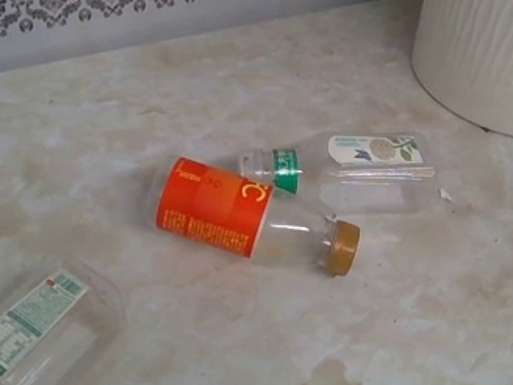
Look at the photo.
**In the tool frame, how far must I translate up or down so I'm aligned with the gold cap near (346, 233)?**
down by 19.5 cm

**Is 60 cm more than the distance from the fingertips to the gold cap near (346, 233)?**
yes

